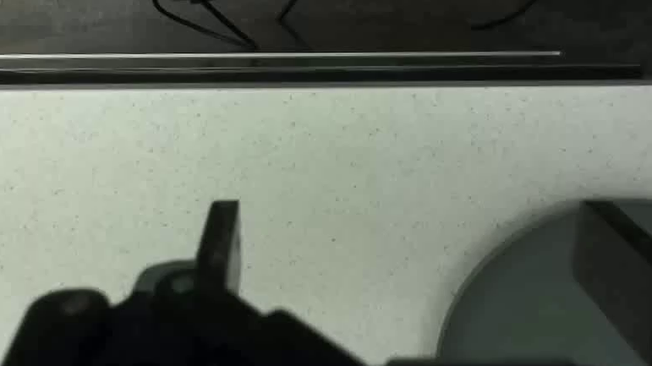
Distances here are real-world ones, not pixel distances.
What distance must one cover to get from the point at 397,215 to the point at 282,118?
110mm

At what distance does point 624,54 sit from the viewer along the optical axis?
1358 millimetres

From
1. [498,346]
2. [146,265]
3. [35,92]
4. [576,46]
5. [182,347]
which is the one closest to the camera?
[182,347]

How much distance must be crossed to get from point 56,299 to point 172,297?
2.0 centimetres

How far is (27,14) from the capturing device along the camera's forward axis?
4.046 feet

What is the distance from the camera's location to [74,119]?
42.6 cm

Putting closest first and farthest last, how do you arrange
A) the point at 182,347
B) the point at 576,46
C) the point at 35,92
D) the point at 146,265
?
1. the point at 182,347
2. the point at 35,92
3. the point at 146,265
4. the point at 576,46

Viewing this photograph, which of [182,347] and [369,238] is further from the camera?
[369,238]

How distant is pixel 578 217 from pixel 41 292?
1.306 feet

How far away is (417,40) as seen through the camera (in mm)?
1315

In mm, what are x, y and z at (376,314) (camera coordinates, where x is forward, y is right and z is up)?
(483, 38, -99)

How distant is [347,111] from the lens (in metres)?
0.436

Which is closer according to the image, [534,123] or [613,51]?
[534,123]

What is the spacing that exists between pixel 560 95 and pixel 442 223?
12.2 cm

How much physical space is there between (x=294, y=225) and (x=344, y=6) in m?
0.916

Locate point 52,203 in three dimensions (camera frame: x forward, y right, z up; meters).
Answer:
(0.442, -0.199, -0.015)

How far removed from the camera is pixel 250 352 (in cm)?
9.1

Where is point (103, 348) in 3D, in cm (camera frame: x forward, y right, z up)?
(10.5, -3.8, -2.8)

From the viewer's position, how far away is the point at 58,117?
42.4 cm

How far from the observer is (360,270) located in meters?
0.472

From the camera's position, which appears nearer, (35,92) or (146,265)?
(35,92)

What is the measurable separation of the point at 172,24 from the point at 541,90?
0.981 meters

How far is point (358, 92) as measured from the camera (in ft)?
1.418
